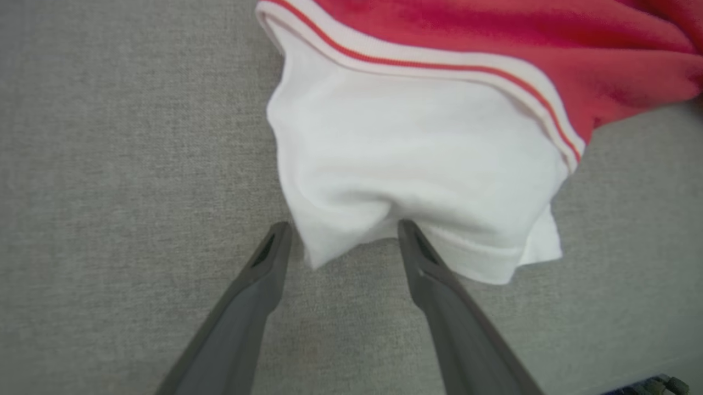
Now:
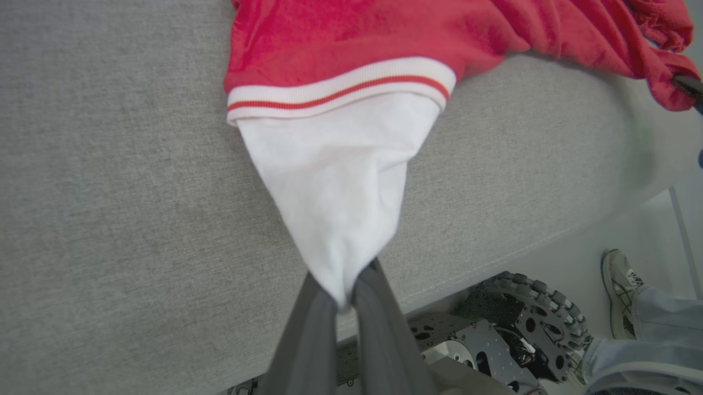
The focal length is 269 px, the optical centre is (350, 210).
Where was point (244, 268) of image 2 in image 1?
[376, 339]
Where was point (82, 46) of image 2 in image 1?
[243, 71]
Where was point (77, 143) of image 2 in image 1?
[225, 171]
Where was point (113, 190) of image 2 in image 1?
[252, 226]
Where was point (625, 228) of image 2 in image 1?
out of view
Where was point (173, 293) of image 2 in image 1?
[294, 358]
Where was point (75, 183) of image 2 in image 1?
[216, 214]
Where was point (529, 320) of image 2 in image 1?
out of view
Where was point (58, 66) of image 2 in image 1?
[218, 90]
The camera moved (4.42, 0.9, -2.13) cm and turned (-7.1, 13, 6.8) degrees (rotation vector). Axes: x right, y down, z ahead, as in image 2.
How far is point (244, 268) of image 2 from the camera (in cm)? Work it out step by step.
In image 1: (376, 339)
Lens distortion: small
With the camera's turn undone = (376, 339) rotated by (7.1, -13, -6.8) degrees = (327, 300)
Disparity in x = 327 − 244 = 83 px
Pixels from centre = 327 − 350 = -23 px
Depth = (focal length × move right − pixels from centre × move ahead) / disparity = (269 × 4.42 − (-23) × (-2.13)) / 83 = (1188.98 − 48.99) / 83 = 1139.99 / 83 = 13.7 cm
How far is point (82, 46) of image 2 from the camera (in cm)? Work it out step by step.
In image 1: (243, 71)
Lens distortion: too large to triangulate
Estimated depth ≈ 11.4 cm
